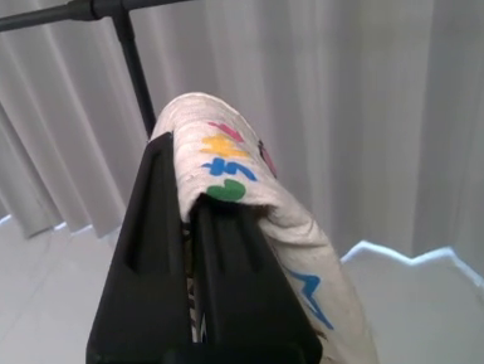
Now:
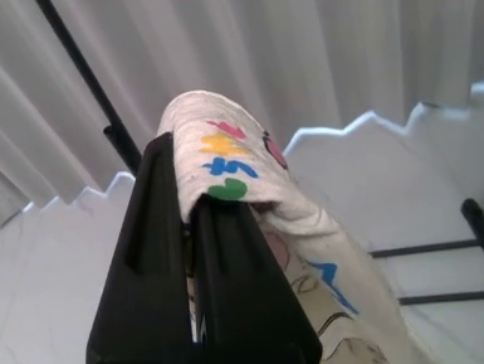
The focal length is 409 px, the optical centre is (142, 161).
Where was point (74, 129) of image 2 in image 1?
[128, 168]
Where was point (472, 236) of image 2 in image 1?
out of view
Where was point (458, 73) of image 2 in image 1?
out of view
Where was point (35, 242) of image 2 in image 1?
[56, 265]
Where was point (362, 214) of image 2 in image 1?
out of view
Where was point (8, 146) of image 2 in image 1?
[59, 165]
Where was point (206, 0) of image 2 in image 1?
[301, 86]
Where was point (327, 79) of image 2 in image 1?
[409, 202]
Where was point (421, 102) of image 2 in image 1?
out of view
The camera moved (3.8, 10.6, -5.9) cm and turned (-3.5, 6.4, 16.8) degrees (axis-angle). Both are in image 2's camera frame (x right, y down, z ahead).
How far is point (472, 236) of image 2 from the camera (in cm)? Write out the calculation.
Same point in image 1: out of view, so can't triangulate
Estimated depth ~ 111.4 cm
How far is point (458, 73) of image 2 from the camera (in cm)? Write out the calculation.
Same point in image 1: out of view, so can't triangulate
Estimated depth ~ 129.0 cm
